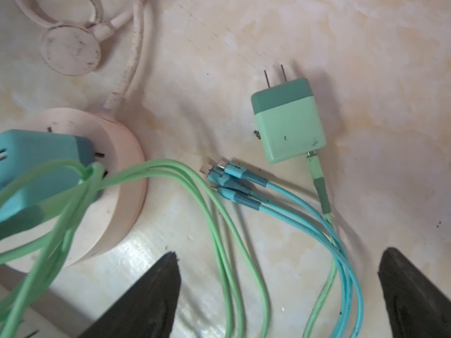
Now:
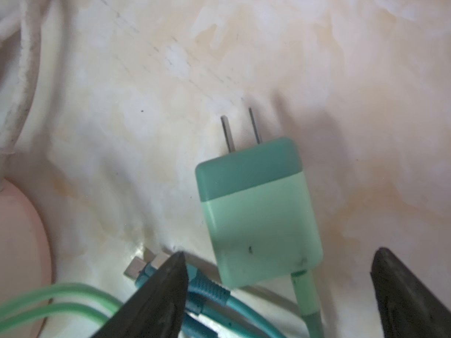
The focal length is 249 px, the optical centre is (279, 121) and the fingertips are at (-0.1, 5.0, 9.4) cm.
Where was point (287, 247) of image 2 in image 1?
[306, 135]
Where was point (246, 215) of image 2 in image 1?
[282, 119]
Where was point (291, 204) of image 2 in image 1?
[308, 111]
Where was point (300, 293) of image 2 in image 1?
[313, 165]
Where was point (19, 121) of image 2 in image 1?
[130, 78]
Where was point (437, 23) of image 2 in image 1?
[391, 19]
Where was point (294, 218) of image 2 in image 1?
[310, 119]
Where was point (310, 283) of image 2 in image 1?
[318, 162]
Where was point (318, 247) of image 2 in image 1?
[323, 137]
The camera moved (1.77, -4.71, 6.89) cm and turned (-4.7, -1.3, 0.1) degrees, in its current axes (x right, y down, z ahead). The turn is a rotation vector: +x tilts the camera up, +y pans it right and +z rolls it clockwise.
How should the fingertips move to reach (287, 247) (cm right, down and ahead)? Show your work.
Same point in image 1: (306, 135)
Lens distortion: small
Corrected for the turn = (306, 135) rotated by (4.7, 1.3, -0.1) degrees = (312, 115)
Disparity in y = 115 - 247 = -132 px
Pixels from centre = 115 - 121 = -6 px
Depth = (focal length × move down - pixels from centre × move ahead) / disparity = (249 × (-4.71) - (-6) × 6.89) / (-132) = (-1172.79 - (-41.34)) / (-132) = -1131.45 / (-132) = 8.6 cm
Right of the camera ≈ 0.3 cm
Down from the camera ≈ 4.0 cm
Offset = (right, down, depth) - fingertips = (0.3, 4.0, 8.6) - (-0.1, 5.0, 9.4) = (0.4, -1.0, -0.8) cm
Would the fingertips close on that exact spot? maybe
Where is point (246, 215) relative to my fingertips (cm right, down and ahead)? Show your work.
Same point in image 1: (282, 119)
Lens distortion: small
Corrected for the turn = (282, 119) rotated by (4.7, 1.3, -0.1) degrees = (288, 98)
Disparity in y = 98 - 215 = -117 px
Pixels from centre = 98 - 121 = -23 px
Depth = (focal length × move down - pixels from centre × move ahead) / disparity = (249 × (-4.71) - (-23) × 6.89) / (-117) = (-1172.79 - (-158.47)) / (-117) = -1014.32 / (-117) = 8.7 cm
Right of the camera ≈ -1.2 cm
Down from the camera ≈ 3.1 cm
Offset = (right, down, depth) - fingertips = (-1.2, 3.1, 8.7) - (-0.1, 5.0, 9.4) = (-1.1, -1.9, -0.7) cm
Would the fingertips close on that exact spot? no
